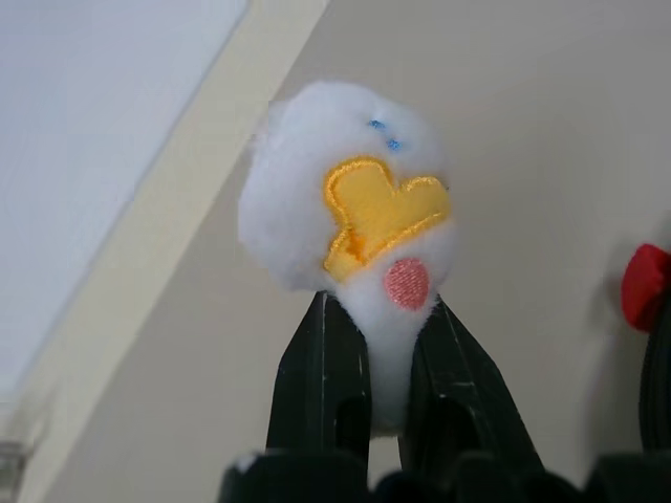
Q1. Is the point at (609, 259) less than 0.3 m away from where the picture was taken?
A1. Yes

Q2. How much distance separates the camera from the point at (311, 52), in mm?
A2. 343 mm

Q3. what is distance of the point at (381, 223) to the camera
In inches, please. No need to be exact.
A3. 3 in

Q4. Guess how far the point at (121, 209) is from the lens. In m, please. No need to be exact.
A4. 0.47 m

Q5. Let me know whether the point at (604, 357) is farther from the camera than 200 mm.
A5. No

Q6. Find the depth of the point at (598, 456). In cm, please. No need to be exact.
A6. 12 cm

